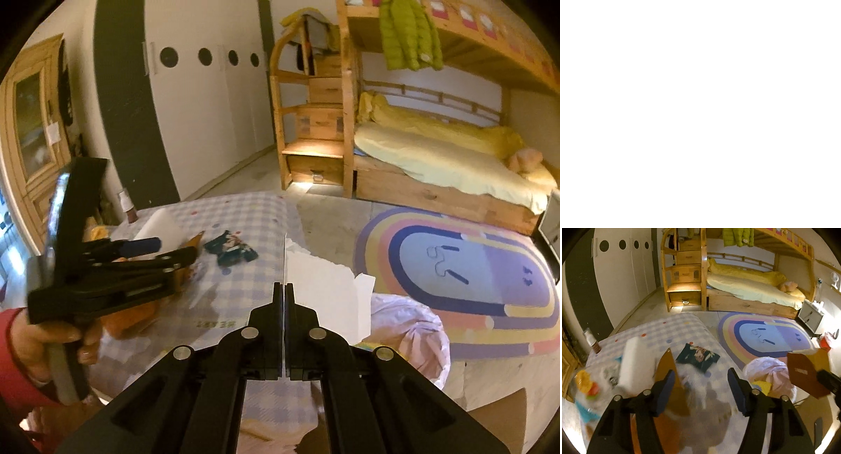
Input: Q: distance between the checkered table at pixel (245, 217) and the torn white sheet at pixel (325, 297) in centimetres? Just the number.
Output: 29.7
Input: How far is point (265, 160) from me, looking through this camera in centimetres? Just the number.
Output: 211.6
Input: what depth is the torn white sheet at pixel (325, 297) at
Use centimetres. Just the number.
Output: 15.6
Input: Estimate how far from the lens the checkered table at pixel (245, 217) is. Use centimetres. Just the number.
Output: 42.0
Input: What distance separates point (434, 328) from the camera in centimetres? Just the number.
Output: 32.1
Input: Depth comparison between point (230, 303) and point (338, 60): which is farther?
Output: point (338, 60)
Input: Tell me the distance from the viewpoint to point (306, 375). Use centimetres. Just the number.
Output: 6.7
